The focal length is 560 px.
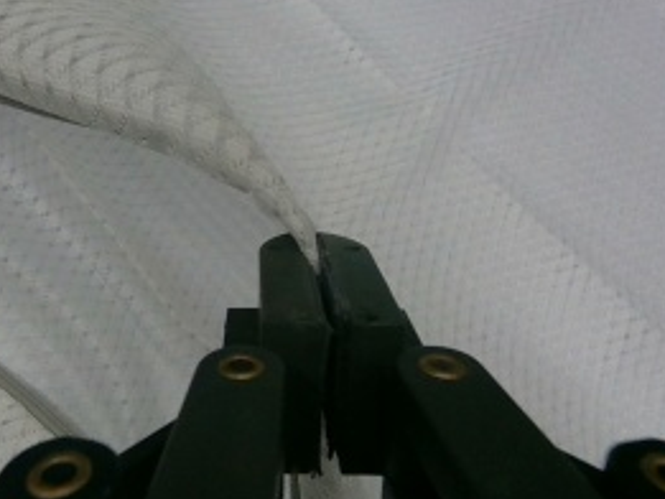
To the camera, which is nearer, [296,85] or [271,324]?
[271,324]

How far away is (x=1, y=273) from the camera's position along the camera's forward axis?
0.184 m

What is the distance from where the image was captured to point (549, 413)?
0.722ft

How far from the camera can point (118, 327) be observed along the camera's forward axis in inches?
7.37

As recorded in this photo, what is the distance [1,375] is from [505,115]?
0.236 metres

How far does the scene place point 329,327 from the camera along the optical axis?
8.5cm

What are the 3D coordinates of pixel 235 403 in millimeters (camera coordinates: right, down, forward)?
(-12, 18, 65)

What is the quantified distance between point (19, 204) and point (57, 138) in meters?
0.029

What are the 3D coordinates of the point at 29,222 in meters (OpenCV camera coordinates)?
(-0.111, -0.010, 0.190)

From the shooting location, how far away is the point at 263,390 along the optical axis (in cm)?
6.8

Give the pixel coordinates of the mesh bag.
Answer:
[143,95]

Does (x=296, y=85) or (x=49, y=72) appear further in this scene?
(x=296, y=85)

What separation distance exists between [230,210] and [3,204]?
3.29 inches

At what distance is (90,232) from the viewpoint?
0.194 metres

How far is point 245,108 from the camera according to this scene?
0.775 ft

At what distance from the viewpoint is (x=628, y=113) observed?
0.284 metres

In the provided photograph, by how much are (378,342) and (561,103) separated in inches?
9.27

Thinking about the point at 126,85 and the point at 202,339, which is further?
the point at 202,339
